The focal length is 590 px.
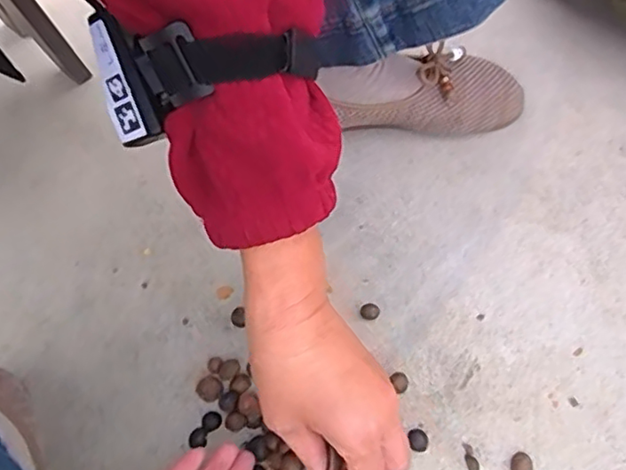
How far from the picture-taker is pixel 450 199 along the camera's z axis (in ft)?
1.637

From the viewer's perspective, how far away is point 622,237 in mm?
457

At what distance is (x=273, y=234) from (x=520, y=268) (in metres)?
0.247

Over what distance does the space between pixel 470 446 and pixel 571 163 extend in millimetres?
263

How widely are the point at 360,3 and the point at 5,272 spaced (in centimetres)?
37.5

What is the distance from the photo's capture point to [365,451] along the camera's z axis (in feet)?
1.025

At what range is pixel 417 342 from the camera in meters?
0.443

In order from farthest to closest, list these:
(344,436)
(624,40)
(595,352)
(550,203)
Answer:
(624,40), (550,203), (595,352), (344,436)

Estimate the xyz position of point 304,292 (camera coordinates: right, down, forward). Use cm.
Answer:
(-0.4, 3.1, 31.9)

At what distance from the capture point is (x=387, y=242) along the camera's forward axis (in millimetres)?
492

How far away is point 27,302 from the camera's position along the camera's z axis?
516 millimetres

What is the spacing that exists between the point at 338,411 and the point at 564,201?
0.289 metres

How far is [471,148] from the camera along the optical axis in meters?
0.524

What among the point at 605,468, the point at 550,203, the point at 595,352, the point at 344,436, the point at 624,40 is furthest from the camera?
the point at 624,40

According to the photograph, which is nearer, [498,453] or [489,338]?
[498,453]

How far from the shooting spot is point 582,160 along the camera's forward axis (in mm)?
502

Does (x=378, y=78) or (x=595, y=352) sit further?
(x=378, y=78)

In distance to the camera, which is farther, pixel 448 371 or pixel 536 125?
pixel 536 125

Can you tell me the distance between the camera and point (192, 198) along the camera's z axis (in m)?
0.317

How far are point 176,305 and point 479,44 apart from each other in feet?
1.247

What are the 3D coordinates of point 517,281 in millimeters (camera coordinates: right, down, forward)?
(162, 37, 454)

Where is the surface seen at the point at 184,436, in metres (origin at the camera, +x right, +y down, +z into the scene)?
(-0.092, 0.146, 0.441)

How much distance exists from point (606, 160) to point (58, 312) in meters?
0.483
